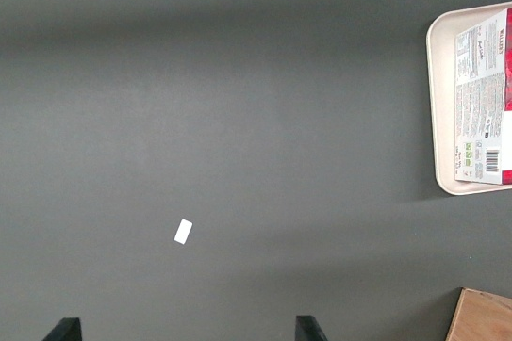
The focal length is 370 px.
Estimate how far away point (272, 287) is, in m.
0.582
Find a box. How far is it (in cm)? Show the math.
Pixel: (484, 46)
Edges: (483, 22), (483, 182)
Size in the image = 182 - 22 = 160 px
Physical size ≈ 20.3 cm
Depth = focal length × physical size / size in the image = 370 × 20.3 / 160 = 46.9 cm
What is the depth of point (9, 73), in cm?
55.3
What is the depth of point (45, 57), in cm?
54.9
